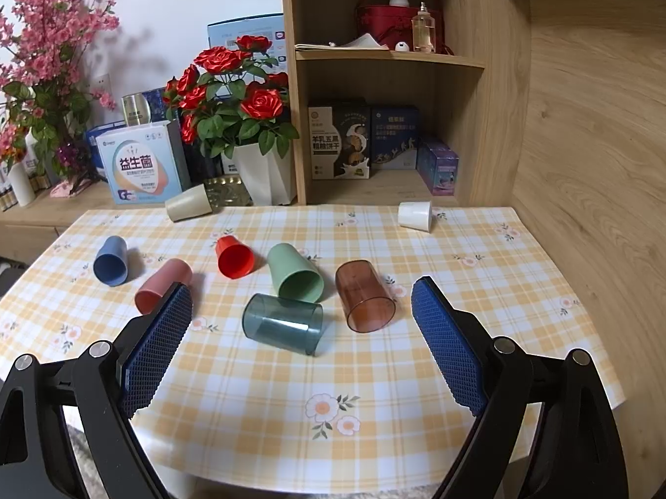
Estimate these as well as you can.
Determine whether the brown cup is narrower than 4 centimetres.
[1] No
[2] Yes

[1] No

